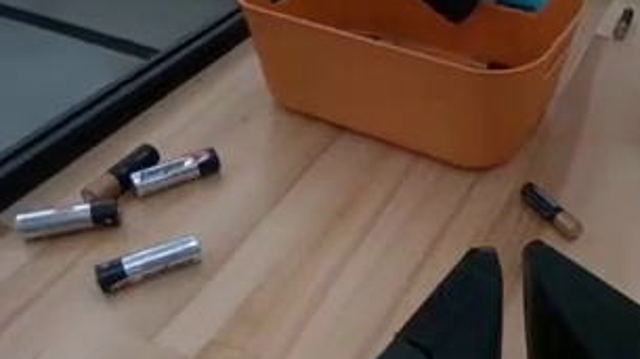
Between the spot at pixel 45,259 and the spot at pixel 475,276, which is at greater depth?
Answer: The spot at pixel 45,259.
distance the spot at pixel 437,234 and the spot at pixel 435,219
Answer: Around 0.5 inches.
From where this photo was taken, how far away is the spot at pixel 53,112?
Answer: Around 80.3 inches.
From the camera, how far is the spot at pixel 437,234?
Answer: Around 14.5 inches.
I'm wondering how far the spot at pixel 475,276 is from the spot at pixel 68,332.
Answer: Around 11.4 inches.
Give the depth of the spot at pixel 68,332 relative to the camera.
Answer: Around 13.4 inches.
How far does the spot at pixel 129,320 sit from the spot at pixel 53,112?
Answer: Around 72.1 inches.
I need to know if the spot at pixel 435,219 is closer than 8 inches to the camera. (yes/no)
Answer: No.
